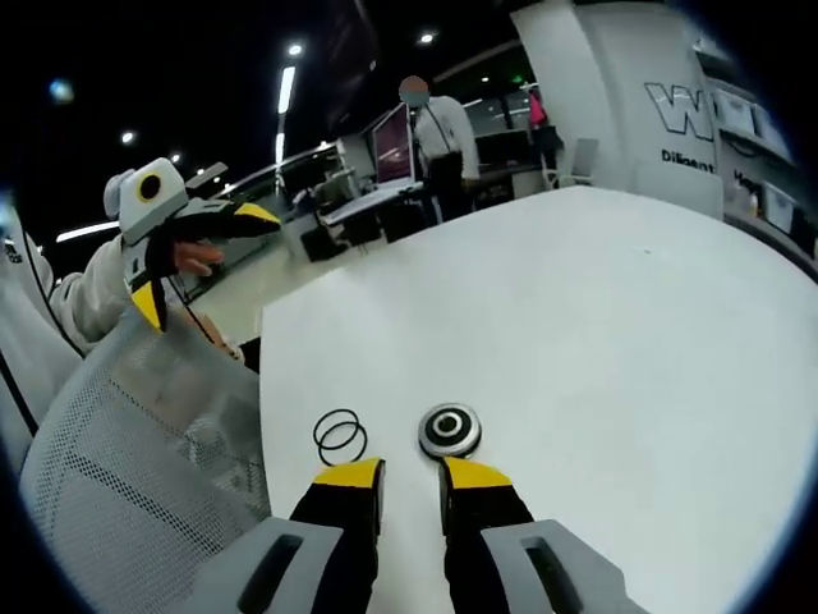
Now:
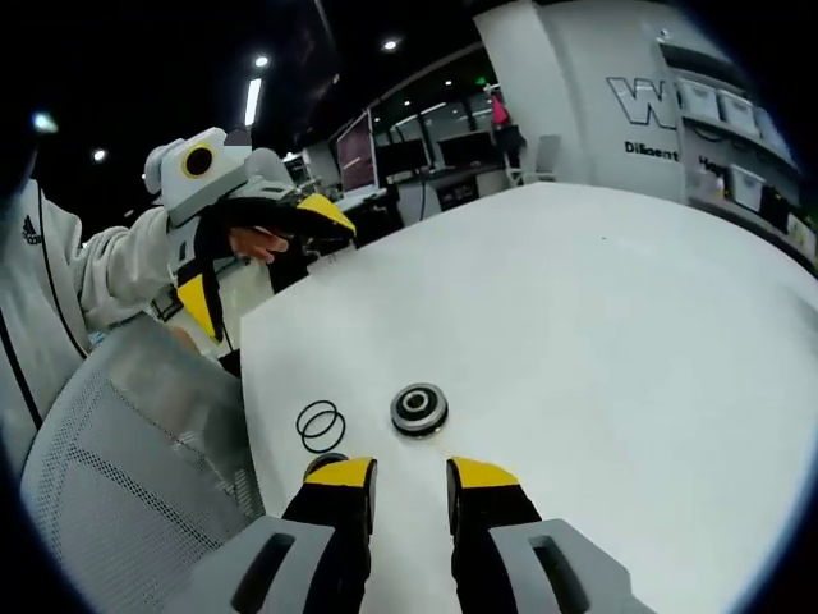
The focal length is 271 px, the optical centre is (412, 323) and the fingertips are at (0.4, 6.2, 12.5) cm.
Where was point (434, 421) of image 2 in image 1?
[466, 447]
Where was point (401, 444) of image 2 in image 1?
[425, 465]
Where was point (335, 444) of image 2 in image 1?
[355, 459]
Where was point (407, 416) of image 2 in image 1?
[437, 440]
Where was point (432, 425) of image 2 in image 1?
[464, 451]
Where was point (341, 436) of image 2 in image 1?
[363, 451]
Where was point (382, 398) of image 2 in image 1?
[408, 410]
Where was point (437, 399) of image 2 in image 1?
[471, 423]
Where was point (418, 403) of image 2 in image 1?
[450, 426]
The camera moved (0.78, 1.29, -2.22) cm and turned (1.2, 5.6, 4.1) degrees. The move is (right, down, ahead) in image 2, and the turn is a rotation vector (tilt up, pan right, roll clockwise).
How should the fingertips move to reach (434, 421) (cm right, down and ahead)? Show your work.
Match in image 1: (466, 447)
Lens distortion: too large to triangulate
Depth ~ 17.8 cm
Right of the camera ~ 1.5 cm
Down from the camera ~ 6.7 cm
From the fingertips = (right, down, depth) - fingertips = (1.5, 6.7, 17.8) - (0.4, 6.2, 12.5) = (1.1, 0.5, 5.3) cm
Between the fingers? no
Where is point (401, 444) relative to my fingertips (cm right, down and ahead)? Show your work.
Match in image 1: (425, 465)
Lens distortion: too large to triangulate
Depth ~ 18.6 cm
Right of the camera ~ -0.8 cm
Down from the camera ~ 8.9 cm
From the fingertips = (right, down, depth) - fingertips = (-0.8, 8.9, 18.6) - (0.4, 6.2, 12.5) = (-1.2, 2.7, 6.1) cm
Between the fingers? no
